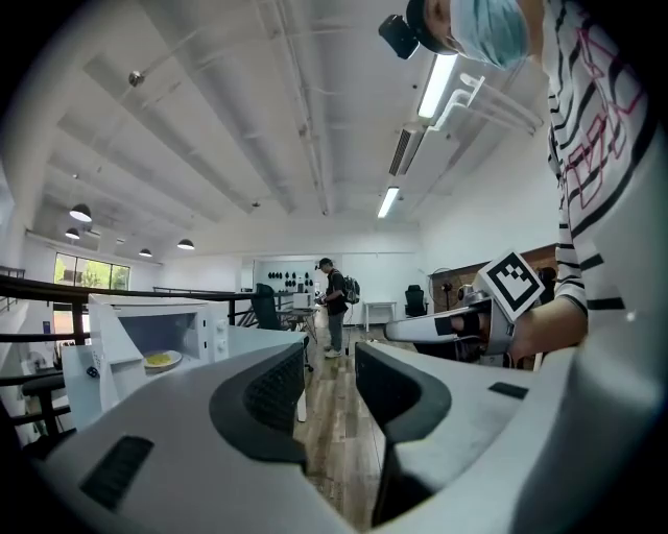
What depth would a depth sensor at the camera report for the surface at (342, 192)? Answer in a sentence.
The camera is separated from the surface at (342, 192) by 390 cm.
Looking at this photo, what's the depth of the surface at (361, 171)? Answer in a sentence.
By my estimate, the surface at (361, 171) is 309 cm from the camera.
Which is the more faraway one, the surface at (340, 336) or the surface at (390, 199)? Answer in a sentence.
Between the surface at (340, 336) and the surface at (390, 199), the greater distance from the camera belongs to the surface at (390, 199).
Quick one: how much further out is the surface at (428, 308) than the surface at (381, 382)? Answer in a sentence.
Relative to the camera, the surface at (428, 308) is deeper than the surface at (381, 382) by 402 cm.
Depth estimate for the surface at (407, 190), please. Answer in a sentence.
The distance from the camera to the surface at (407, 190) is 331 cm.
